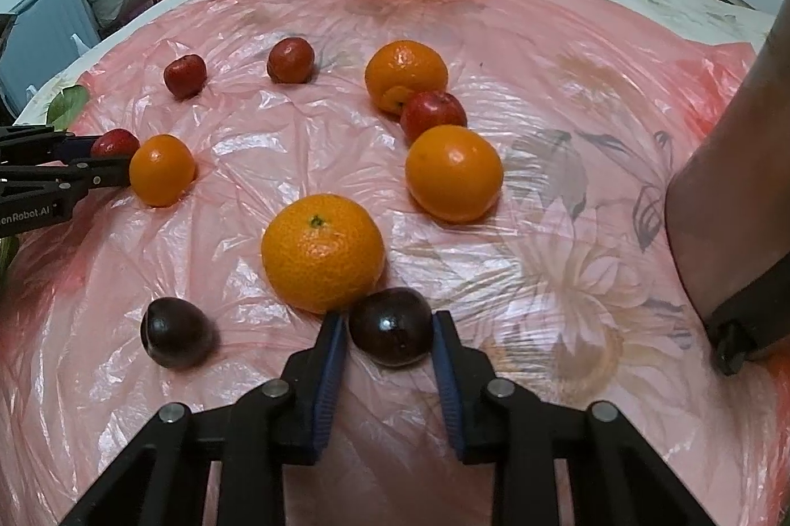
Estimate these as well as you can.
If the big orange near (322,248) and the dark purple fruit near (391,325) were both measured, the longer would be the big orange.
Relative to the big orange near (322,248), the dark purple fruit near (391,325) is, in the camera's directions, 0.9 inches right, 0.9 inches down and 0.2 inches back.
